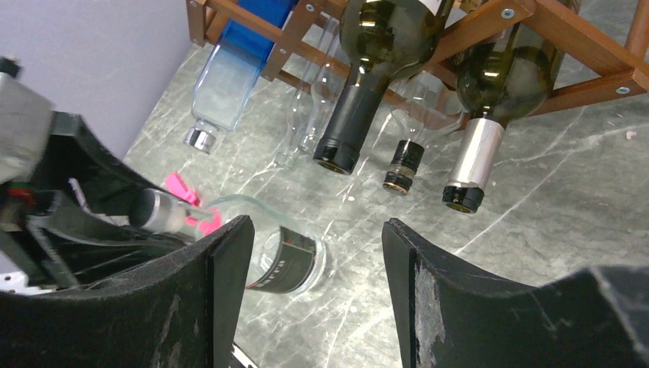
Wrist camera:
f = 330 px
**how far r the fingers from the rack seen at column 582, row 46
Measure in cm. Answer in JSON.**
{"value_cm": 21}

